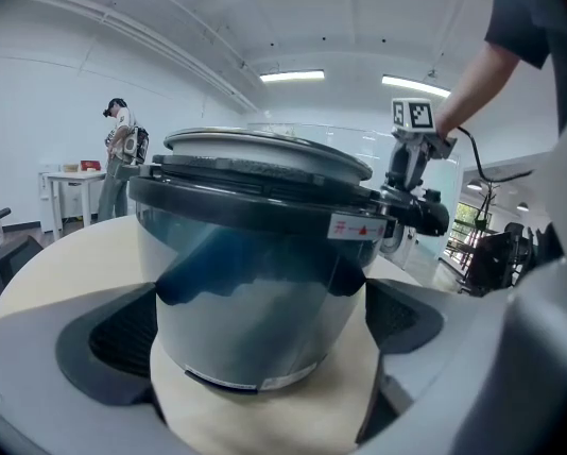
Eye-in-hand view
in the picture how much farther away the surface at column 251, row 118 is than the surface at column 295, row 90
~57 cm
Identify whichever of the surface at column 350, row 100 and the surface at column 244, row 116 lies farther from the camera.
the surface at column 244, row 116
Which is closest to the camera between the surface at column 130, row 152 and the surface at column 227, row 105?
the surface at column 130, row 152
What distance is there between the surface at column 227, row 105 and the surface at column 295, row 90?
~185 cm
